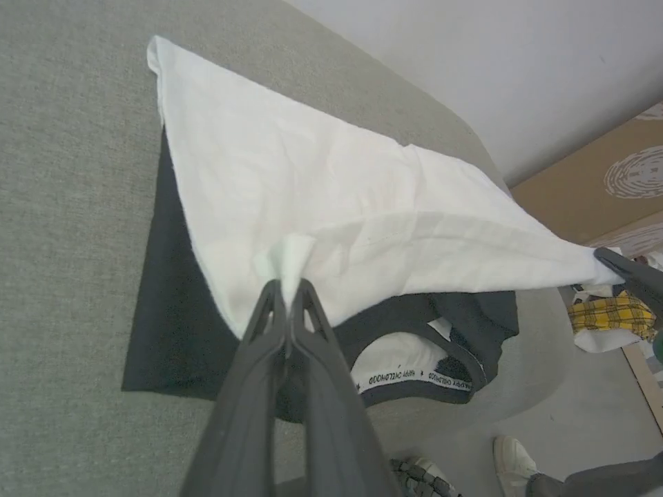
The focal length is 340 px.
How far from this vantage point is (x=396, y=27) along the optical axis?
61.0cm

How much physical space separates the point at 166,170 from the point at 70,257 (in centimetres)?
6.8

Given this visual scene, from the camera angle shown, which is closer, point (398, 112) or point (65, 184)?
point (65, 184)

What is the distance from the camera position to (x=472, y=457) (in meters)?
0.750

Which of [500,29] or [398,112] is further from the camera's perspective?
[500,29]

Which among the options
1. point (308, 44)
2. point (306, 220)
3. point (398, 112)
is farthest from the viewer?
point (398, 112)

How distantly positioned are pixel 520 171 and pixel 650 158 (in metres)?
0.348

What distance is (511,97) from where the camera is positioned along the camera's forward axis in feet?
2.649

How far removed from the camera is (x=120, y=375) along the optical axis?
0.142 meters

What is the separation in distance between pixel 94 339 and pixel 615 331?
1.482m

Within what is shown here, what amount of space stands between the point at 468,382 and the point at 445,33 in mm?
623

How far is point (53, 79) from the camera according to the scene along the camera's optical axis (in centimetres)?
16.1

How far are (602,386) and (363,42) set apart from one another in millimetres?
1476

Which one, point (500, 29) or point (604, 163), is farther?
point (604, 163)

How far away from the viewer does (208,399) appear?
6.48 inches

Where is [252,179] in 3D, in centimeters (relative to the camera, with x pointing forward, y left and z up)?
(20.1, 4.8, 4.1)

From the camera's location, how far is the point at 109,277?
0.490 feet

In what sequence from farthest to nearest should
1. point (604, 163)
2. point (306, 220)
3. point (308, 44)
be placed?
point (604, 163), point (308, 44), point (306, 220)

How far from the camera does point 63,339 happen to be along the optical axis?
0.433ft

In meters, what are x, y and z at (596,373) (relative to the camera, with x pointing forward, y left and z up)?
(1.335, -0.987, -0.468)

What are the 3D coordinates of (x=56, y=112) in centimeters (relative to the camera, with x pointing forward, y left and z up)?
(15.6, 13.9, 6.9)

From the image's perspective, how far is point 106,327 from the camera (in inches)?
5.65

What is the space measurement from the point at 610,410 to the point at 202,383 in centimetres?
160.8
